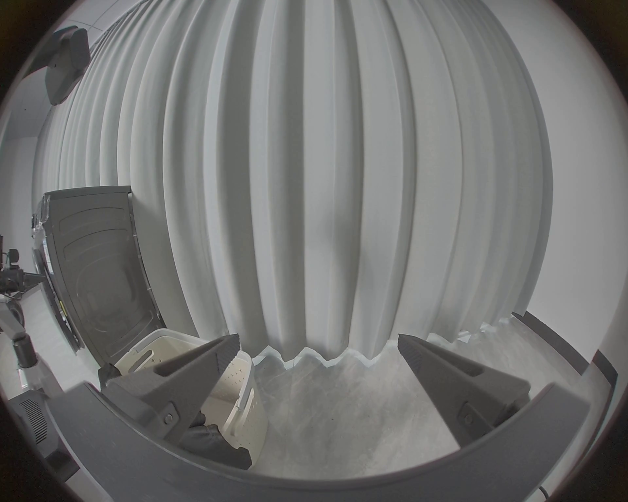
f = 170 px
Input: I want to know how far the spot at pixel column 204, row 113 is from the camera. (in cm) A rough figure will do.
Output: About 48cm.
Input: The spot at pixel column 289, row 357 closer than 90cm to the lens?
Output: Yes.
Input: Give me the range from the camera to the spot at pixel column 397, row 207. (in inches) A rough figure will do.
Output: I'd estimate 20in.
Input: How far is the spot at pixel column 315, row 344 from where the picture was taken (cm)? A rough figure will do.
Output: 72cm.
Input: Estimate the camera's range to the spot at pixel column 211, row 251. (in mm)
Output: It's about 635mm away.
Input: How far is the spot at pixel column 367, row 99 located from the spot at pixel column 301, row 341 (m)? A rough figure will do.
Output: Best guess: 1.01m.
